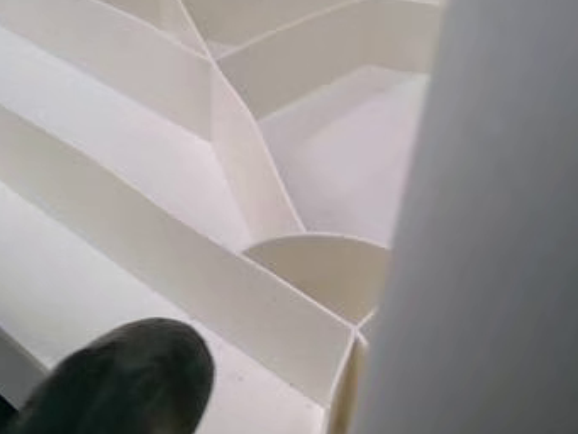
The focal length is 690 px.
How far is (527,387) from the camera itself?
5.1cm

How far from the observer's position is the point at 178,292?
0.556 ft

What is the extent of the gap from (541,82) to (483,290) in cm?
1.5

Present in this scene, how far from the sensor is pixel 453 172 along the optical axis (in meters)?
0.051

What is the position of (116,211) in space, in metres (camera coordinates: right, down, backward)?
(-0.044, -0.001, -0.178)

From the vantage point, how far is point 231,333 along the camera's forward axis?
0.533ft

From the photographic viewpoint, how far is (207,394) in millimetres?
87

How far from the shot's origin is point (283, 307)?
0.152m

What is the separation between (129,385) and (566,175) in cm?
5.0

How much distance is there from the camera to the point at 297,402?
0.493 ft

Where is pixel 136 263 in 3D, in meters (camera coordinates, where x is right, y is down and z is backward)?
(-0.038, 0.012, -0.176)

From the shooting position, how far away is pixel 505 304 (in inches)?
1.95

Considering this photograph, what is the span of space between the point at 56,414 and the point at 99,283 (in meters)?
0.108

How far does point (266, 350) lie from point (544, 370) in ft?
0.365

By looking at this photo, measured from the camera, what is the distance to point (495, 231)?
0.159 ft

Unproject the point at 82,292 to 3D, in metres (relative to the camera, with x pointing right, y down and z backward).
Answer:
(-0.049, 0.018, -0.167)
